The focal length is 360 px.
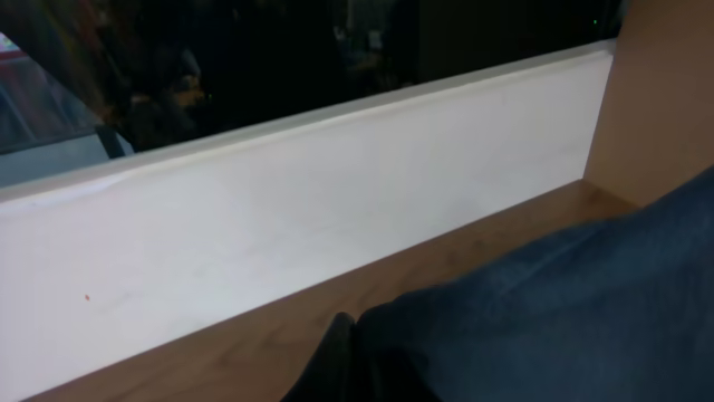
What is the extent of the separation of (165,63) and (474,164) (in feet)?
2.207

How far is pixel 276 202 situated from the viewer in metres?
0.694

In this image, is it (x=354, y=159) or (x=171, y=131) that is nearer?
(x=171, y=131)

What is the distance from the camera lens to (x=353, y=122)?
68.9cm

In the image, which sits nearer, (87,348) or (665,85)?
(87,348)

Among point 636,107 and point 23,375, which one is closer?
point 23,375

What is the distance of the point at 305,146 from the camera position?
670mm

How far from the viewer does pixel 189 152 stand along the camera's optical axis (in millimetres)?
601

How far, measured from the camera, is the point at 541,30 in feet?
2.909

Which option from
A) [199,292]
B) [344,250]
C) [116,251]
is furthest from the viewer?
[344,250]

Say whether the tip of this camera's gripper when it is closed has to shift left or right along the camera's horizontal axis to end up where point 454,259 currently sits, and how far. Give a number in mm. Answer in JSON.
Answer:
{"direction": "right", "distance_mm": 223}

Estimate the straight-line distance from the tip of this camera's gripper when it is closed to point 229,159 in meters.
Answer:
0.584

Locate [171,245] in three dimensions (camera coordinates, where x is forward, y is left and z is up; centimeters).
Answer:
(64.5, 33.8, -7.8)

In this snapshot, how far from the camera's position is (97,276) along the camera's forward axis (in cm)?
61.5

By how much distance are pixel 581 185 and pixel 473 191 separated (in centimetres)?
39.8

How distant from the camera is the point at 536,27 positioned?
0.876m

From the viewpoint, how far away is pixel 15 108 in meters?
0.518

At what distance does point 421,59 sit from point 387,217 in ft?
1.157

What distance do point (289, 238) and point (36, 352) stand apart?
1.566ft

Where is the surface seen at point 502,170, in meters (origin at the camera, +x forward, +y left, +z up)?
(0.925, -0.364, 0.080)

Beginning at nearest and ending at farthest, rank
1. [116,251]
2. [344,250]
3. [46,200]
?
[46,200]
[116,251]
[344,250]

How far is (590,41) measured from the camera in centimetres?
97.0

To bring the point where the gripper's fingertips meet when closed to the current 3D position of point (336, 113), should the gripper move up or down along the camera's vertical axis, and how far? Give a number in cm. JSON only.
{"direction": "up", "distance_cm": 19.9}

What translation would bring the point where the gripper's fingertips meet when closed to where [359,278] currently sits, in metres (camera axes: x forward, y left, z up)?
(0.737, 0.000, -0.143)

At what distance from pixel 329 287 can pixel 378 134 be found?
0.356 meters

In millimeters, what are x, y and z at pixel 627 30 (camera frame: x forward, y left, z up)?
(878, -655, 418)

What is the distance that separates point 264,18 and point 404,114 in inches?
12.15
